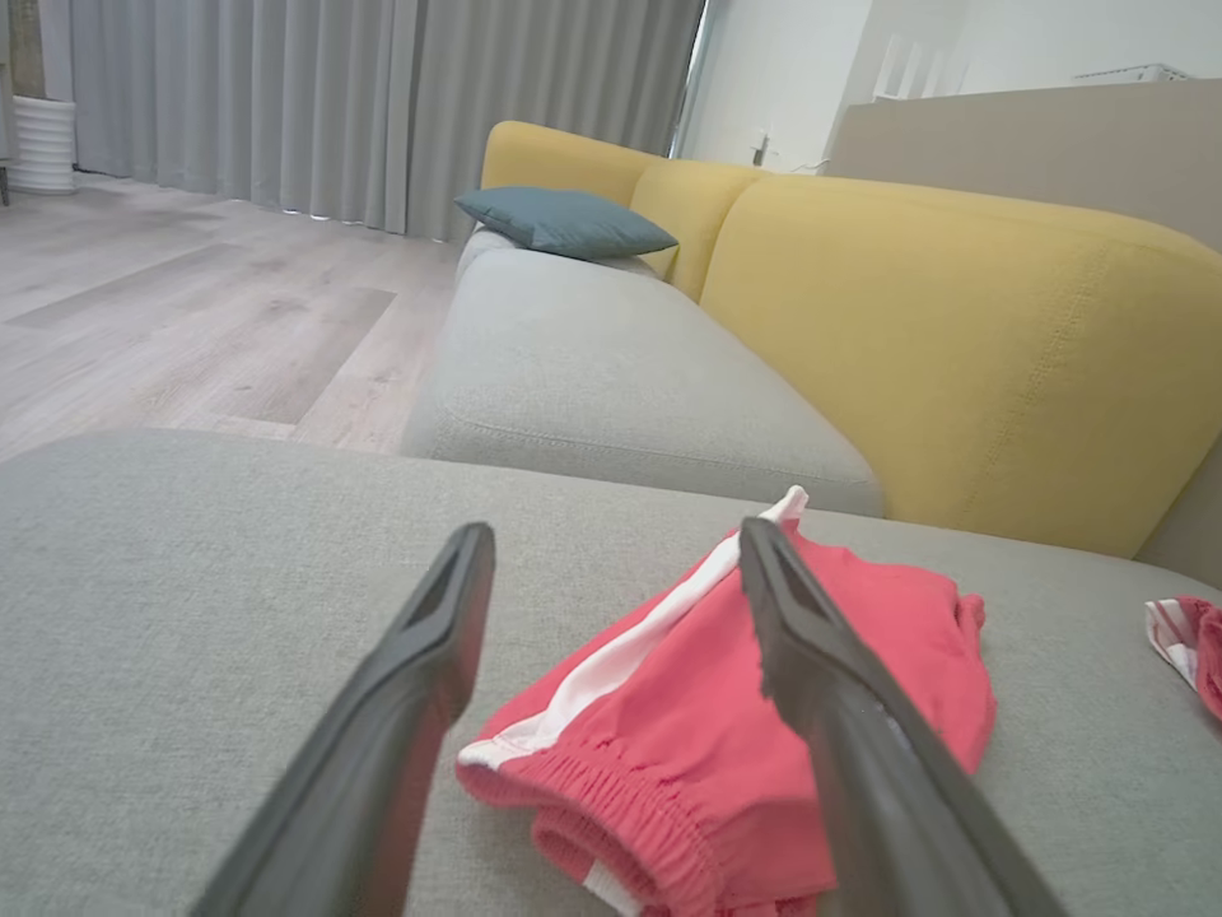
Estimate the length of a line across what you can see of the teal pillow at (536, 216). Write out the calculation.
Real size ≈ 64.8 cm
Edges: (455, 202), (676, 242)
Size in pixels = sqrt((676 - 455)^2 + (242 - 202)^2) = 225 px
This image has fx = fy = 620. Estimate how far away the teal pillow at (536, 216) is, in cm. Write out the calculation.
Depth = focal length * real size / size in pixels = 620 * 64.8 / 225 = 178.6 cm
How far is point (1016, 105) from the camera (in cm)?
109.1
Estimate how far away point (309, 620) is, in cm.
28.0
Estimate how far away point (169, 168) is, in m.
3.138
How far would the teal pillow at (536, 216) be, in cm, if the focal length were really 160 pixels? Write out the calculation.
Depth = focal length * real size / size in pixels = 160 * 64.8 / 225 = 46.1 cm
